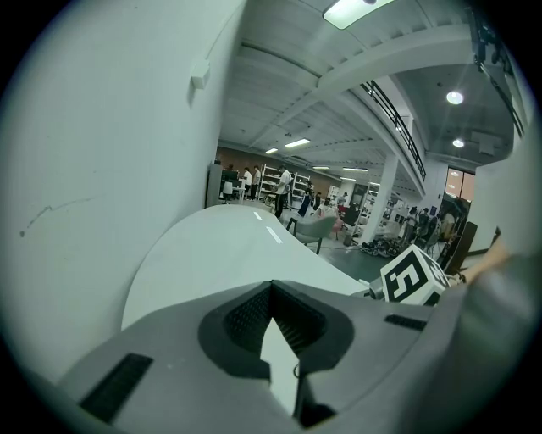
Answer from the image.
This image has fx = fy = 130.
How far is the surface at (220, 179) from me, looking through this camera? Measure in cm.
about 138.1 cm
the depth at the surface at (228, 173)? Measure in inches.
about 149.8 in
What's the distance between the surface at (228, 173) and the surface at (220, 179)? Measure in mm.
about 2721 mm
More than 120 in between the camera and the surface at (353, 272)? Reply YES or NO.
NO
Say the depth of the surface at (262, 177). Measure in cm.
about 495.0 cm
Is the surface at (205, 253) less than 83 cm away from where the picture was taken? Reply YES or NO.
YES
